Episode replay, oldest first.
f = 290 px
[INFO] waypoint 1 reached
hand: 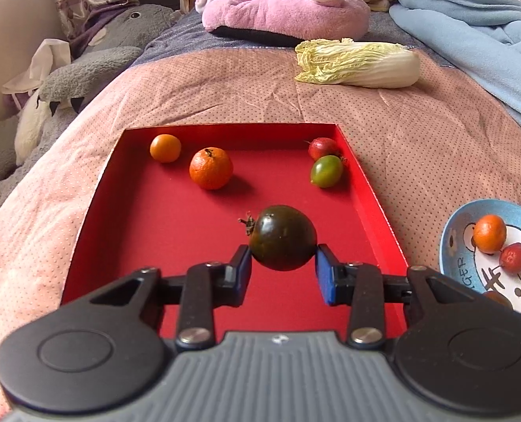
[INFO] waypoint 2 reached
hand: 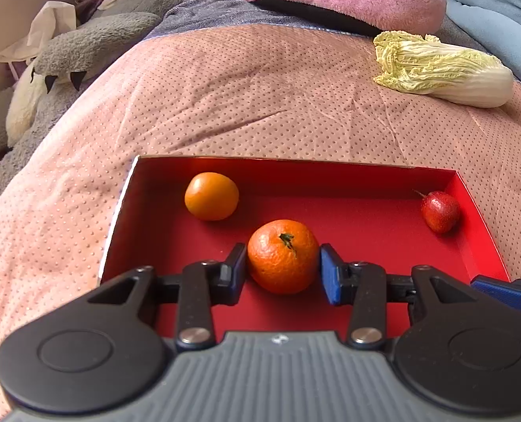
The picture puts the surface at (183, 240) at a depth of 17.8 centimeters.
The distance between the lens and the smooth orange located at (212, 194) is 17.1 centimeters.
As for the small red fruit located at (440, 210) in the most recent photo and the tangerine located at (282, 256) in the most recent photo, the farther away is the small red fruit.
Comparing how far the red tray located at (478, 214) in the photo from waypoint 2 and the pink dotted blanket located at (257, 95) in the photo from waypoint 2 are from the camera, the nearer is the red tray.
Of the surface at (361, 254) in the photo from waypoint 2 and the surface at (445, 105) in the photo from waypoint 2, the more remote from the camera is the surface at (445, 105) in the photo from waypoint 2.
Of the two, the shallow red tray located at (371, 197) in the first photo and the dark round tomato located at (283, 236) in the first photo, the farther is the shallow red tray.
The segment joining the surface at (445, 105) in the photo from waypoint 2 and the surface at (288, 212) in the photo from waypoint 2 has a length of 25.7 centimeters.
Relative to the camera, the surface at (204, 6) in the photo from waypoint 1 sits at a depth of 59.0 centimeters.
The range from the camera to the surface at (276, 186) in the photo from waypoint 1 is 28.3 centimeters.
